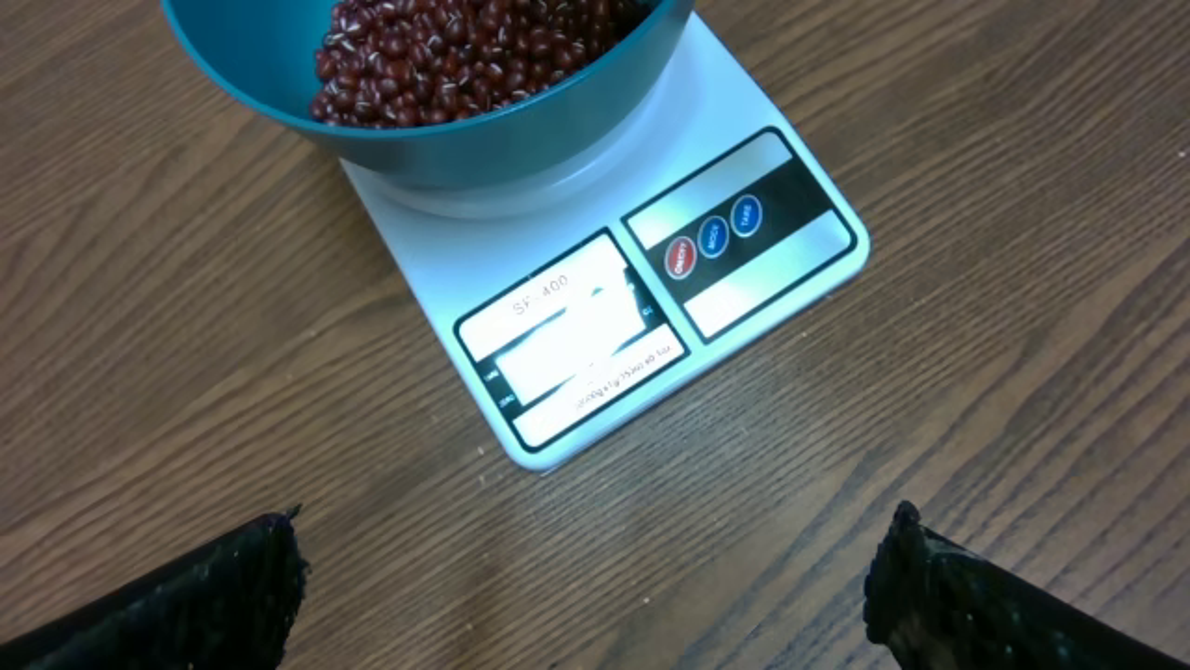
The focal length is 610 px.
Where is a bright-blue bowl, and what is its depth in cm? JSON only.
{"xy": [250, 40], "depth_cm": 19.2}
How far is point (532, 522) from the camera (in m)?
0.218
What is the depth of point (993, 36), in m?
0.246
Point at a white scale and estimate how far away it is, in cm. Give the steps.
Location: (601, 272)
Endpoints: (431, 327), (783, 115)
Apparent span = √((783 − 431)² + (327 − 115)²) = 411 px
Actual span ≈ 15.2 cm
Distance from the camera = focal length × actual span / apparent span = 610 × 15.2 / 411 = 22.6 cm
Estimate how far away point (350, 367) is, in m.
0.241
